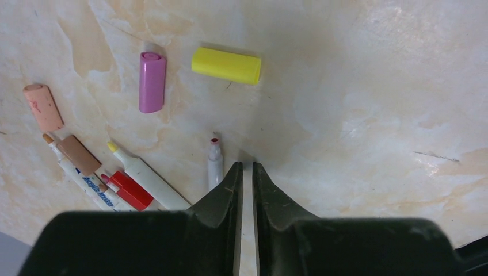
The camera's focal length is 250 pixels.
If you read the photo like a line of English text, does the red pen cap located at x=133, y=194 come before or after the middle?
before
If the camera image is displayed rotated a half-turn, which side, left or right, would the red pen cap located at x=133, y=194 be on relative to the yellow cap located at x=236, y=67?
right
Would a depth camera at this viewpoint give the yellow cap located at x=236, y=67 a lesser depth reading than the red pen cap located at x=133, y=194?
yes
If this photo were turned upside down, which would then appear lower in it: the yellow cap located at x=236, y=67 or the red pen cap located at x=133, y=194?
the yellow cap
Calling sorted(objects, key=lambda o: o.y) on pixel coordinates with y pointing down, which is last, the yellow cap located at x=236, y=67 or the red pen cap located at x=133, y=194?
the red pen cap
